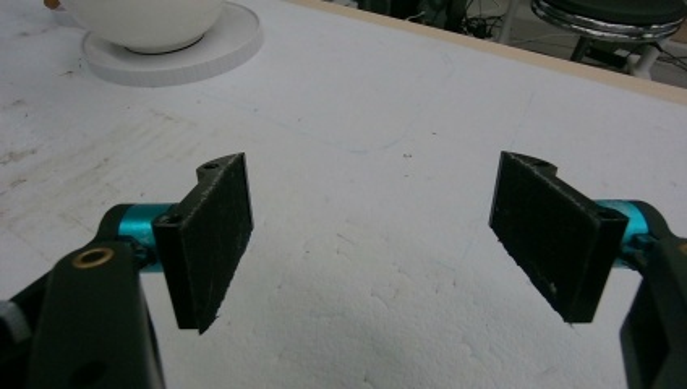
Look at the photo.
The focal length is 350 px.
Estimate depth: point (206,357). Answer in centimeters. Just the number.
15.1
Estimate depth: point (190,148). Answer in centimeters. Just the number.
24.5
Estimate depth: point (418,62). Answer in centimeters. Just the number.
33.1
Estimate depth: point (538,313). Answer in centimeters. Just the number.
16.4
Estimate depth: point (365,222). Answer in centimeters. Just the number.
20.1
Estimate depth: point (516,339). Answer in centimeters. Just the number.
15.6
